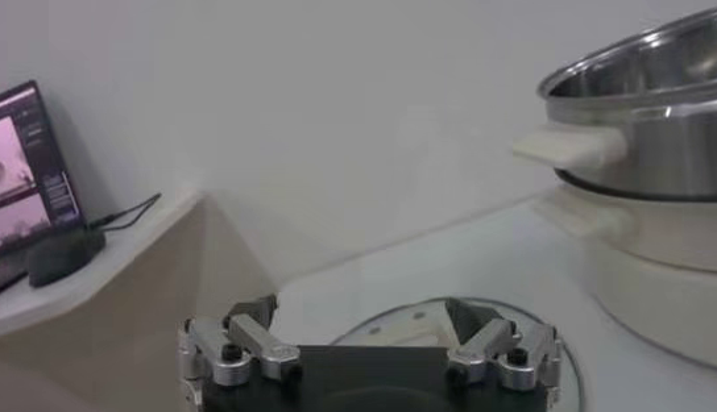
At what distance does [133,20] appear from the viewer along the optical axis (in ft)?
2.111

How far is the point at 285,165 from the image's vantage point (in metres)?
0.702

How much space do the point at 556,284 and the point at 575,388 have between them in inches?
5.86

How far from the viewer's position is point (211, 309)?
2.599 feet

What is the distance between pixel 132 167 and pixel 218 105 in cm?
18.8

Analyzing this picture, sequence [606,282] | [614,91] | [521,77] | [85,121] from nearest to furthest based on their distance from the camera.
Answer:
[606,282], [614,91], [521,77], [85,121]

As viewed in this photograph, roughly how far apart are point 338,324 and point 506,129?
0.386 m

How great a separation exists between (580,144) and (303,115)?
454mm

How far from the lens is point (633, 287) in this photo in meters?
0.354

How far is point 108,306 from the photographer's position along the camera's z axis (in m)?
0.792

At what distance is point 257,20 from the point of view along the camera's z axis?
2.086 ft

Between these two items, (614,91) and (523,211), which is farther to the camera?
(523,211)

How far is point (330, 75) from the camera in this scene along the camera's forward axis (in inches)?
25.81

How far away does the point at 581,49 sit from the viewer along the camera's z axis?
2.046 ft

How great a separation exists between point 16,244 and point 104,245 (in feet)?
0.939

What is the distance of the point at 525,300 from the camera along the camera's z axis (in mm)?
483

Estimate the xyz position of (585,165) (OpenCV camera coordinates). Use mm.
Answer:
(156, -28, 302)

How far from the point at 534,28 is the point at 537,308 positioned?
0.401m

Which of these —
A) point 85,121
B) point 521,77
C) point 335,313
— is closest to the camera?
point 335,313

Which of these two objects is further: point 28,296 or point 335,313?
point 335,313

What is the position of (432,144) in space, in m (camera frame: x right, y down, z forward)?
(0.116, -0.097, 0.681)

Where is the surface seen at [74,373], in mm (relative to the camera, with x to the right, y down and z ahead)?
(-564, 332, 840)

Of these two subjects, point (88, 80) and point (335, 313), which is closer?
point (335, 313)
